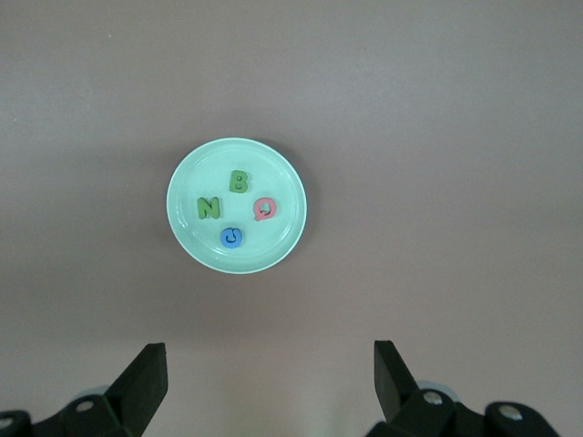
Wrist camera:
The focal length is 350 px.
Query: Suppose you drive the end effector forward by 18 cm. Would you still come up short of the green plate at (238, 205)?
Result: Yes
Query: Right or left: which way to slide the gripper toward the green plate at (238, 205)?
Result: Left!
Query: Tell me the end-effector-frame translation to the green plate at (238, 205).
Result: Left 6.7 cm, then up 4.0 cm, then forward 36.4 cm
